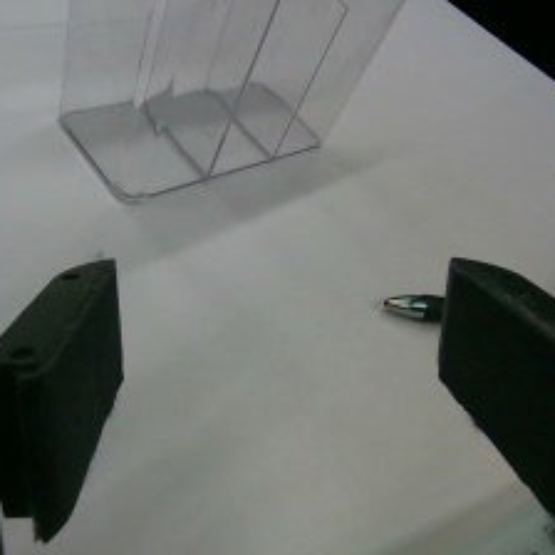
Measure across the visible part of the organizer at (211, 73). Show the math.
Actual size ≈ 13.7 cm
Opposite edges: (63, 80), (360, 80)
Size in pixels = 360 − 63 = 297 px
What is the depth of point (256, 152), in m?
0.251
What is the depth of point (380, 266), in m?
0.245
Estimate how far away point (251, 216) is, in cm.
23.8
